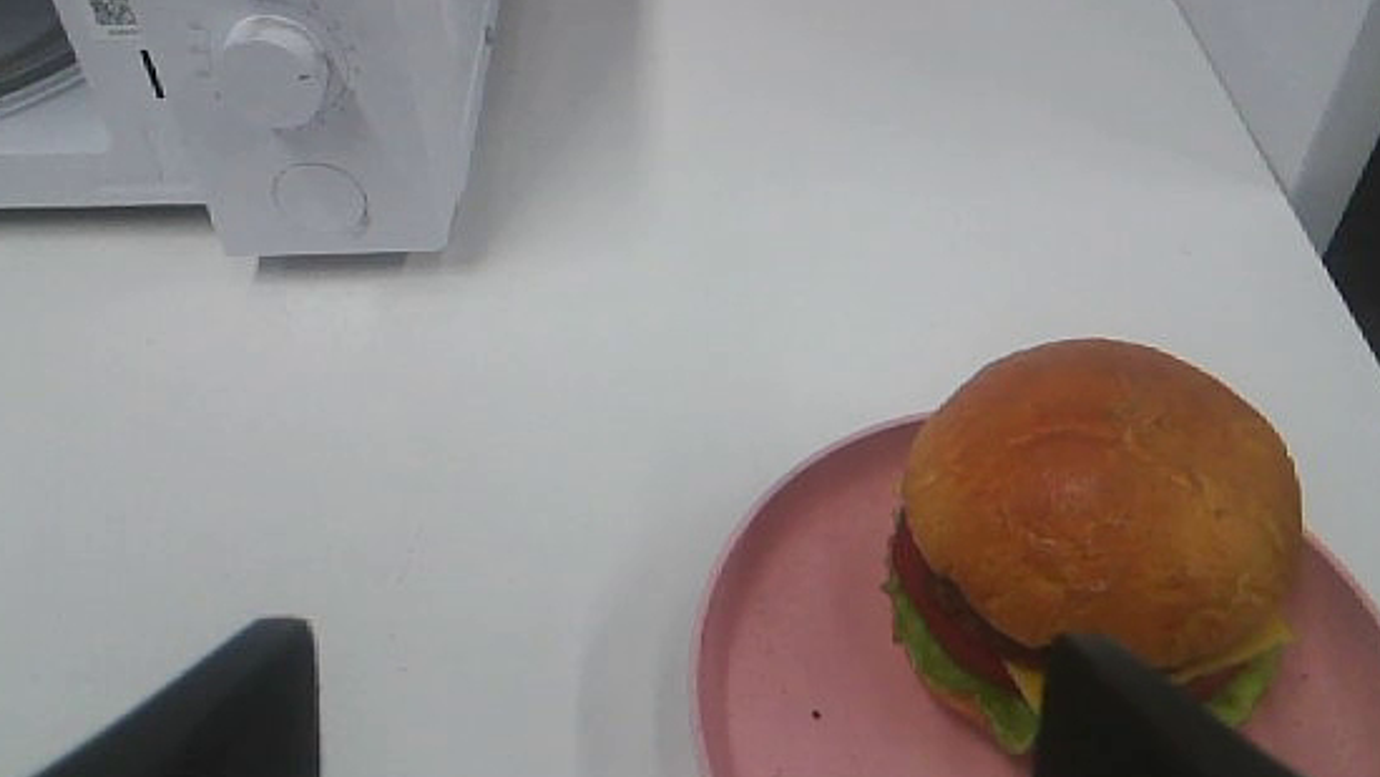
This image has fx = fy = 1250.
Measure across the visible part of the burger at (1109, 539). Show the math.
Actual size ~ 12.1 cm
Opposite edges: (888, 570), (1301, 513)
Size in pixels = sqrt((1301 - 888)**2 + (570 - 513)**2) = 417 px
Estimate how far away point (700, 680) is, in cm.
37.1
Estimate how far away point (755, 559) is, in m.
0.41
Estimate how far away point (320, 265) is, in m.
0.53
